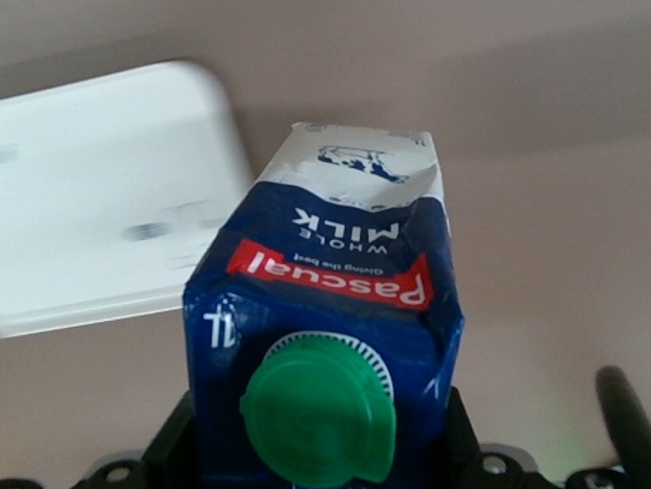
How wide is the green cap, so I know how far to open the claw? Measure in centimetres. I'd put it at 3.2 centimetres.
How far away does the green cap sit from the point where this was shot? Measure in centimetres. Looks like 11.5 centimetres.
